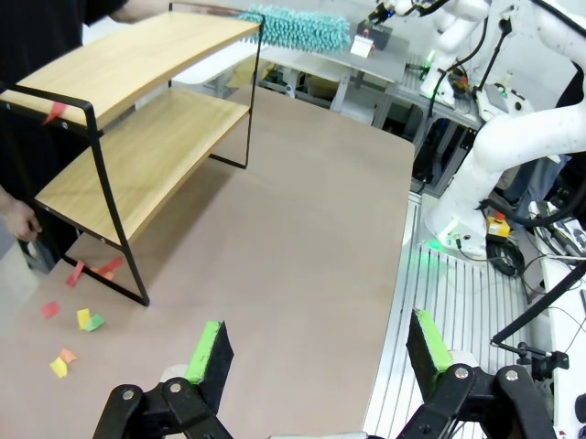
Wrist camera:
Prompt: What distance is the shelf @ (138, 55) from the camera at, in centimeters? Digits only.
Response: 36.4

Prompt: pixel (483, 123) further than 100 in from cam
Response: no

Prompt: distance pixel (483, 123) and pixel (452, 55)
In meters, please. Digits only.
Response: 0.450

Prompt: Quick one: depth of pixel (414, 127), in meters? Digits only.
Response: 2.532

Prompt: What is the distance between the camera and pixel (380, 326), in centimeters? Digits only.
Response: 56.1

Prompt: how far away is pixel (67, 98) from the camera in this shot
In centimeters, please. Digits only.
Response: 24.9

